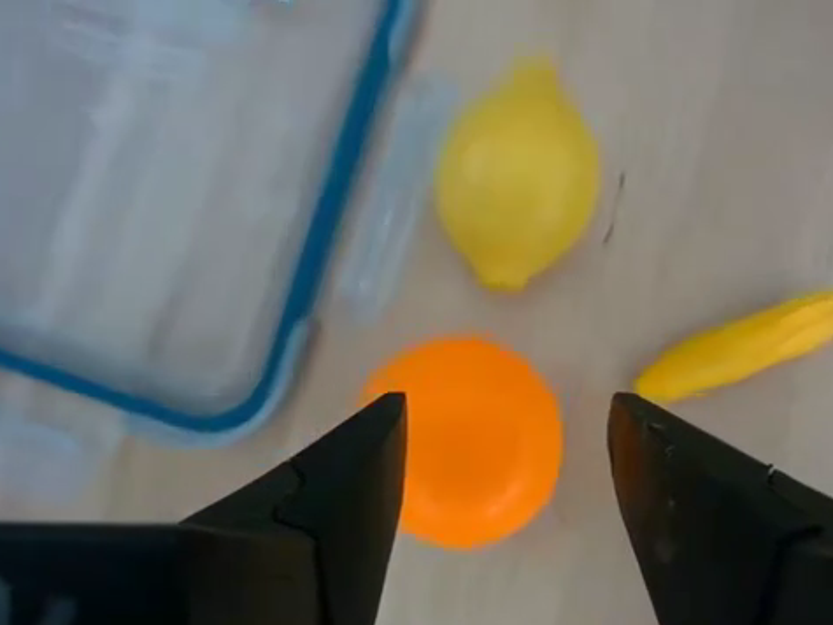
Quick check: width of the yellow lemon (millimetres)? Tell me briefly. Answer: That'd be about 44 mm.
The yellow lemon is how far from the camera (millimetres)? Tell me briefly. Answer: Estimated at 131 mm.
